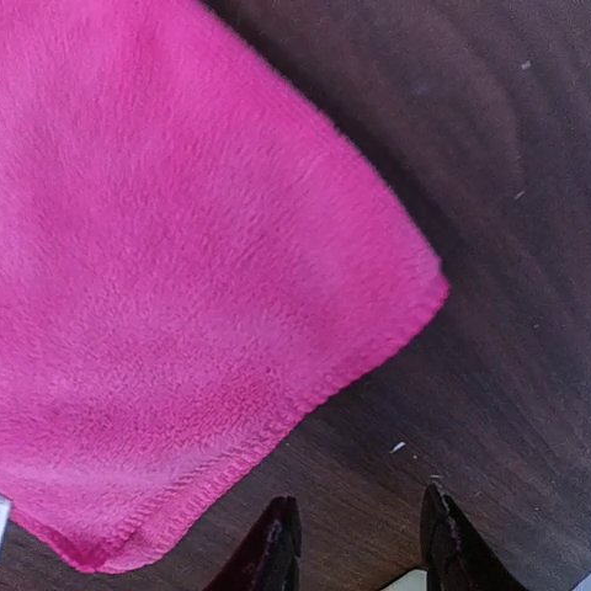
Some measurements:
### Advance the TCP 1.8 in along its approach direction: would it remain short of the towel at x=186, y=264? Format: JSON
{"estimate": false}

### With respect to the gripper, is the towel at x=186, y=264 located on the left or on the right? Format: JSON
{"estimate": "left"}

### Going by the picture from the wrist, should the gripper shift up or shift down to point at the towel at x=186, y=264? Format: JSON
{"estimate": "up"}

